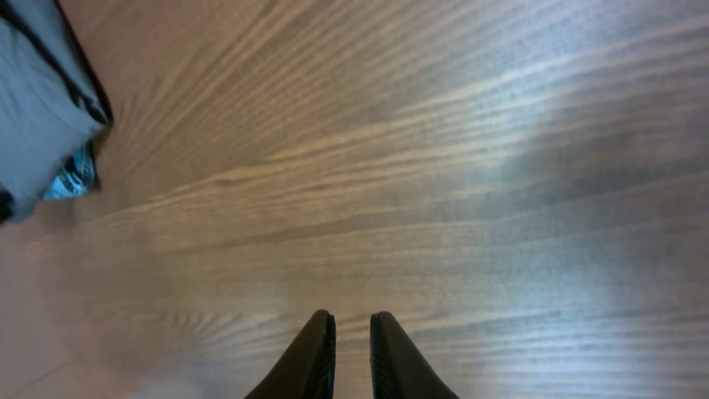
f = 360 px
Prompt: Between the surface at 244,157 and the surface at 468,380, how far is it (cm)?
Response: About 28.6 cm

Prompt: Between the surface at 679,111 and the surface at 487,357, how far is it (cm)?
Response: About 20.6 cm

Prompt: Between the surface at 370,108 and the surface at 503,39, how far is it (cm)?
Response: About 10.1 cm

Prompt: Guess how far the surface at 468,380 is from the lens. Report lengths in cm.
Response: About 29.7 cm

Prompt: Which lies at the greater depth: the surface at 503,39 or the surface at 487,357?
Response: The surface at 487,357

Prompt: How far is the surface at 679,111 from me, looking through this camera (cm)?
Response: About 18.7 cm

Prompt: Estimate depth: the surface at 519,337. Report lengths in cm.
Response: About 26.5 cm

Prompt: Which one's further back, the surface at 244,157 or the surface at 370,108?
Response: The surface at 244,157

